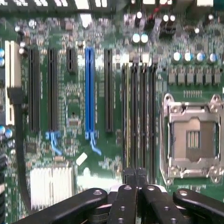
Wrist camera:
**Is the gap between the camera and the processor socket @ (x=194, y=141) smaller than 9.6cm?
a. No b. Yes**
a

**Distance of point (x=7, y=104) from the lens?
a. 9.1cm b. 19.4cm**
b

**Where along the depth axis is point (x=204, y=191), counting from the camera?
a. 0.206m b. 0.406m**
a

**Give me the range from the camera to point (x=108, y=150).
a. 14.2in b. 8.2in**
b

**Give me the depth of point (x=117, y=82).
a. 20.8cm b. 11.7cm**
a

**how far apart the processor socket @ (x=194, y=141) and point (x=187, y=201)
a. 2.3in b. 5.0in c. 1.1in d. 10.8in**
b

